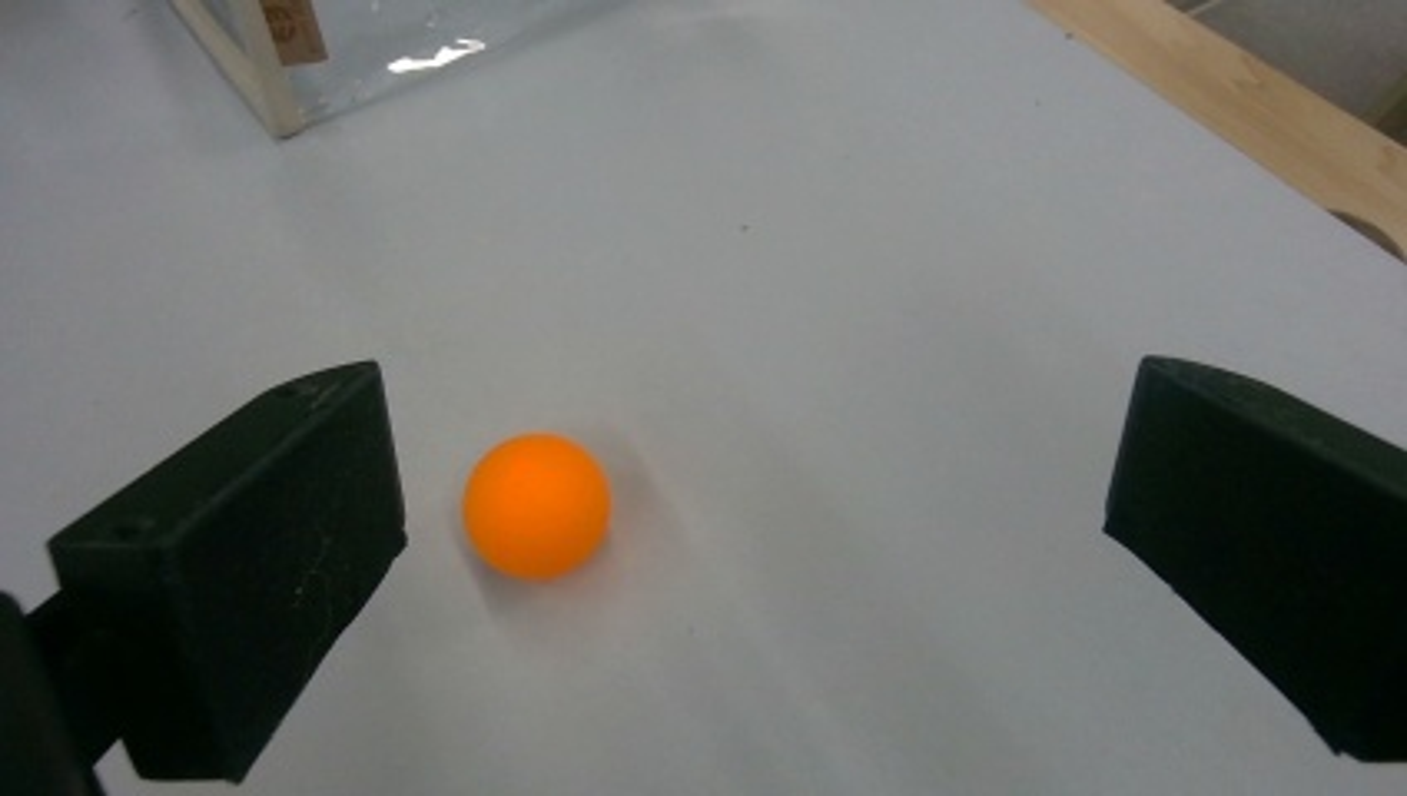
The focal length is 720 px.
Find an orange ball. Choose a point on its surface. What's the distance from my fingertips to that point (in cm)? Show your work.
Where the fingertips would meet: at (759, 439), depth ~ 11.2 cm
Orange ball: at (539, 489), depth ~ 18.7 cm
Forward = object depth - fingertip depth = 18.7 - 11.2 = 7.5 cm
Right of the fingertips ~ -5.1 cm
Down from the fingertips ~ 1.7 cm
Distance = sqrt(forward**2 + right**2 + down**2) = sqrt(7.5**2 + (-5.1)**2 + 1.7**2) = 9.2 cm
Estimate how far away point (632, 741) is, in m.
0.190
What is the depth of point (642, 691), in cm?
19.7
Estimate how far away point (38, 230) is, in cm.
27.0
